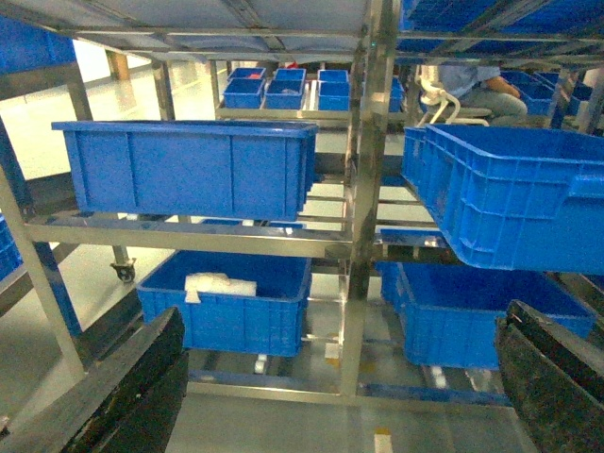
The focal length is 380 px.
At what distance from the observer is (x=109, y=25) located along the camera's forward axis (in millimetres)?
772

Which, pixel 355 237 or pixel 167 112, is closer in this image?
pixel 355 237

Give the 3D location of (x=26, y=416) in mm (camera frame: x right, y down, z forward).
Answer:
(-828, 536, 1126)

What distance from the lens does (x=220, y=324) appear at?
3.136 feet

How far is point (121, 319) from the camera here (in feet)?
3.550

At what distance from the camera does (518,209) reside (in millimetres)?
506

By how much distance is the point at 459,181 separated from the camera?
616 millimetres

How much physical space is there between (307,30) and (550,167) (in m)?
0.530

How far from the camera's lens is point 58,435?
0.065m

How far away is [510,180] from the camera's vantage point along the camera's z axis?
492mm

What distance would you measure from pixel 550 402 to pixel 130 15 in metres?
0.840

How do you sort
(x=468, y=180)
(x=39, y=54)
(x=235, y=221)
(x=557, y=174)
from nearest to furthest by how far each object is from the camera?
(x=557, y=174), (x=468, y=180), (x=235, y=221), (x=39, y=54)

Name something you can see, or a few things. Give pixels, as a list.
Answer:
- seated person (482,90)

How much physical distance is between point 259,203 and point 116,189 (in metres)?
0.279

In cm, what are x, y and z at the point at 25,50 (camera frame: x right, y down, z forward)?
(-76.3, -50.2, 103.5)

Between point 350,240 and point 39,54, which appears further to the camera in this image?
point 39,54

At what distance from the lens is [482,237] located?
537 millimetres

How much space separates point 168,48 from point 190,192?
1.722 feet
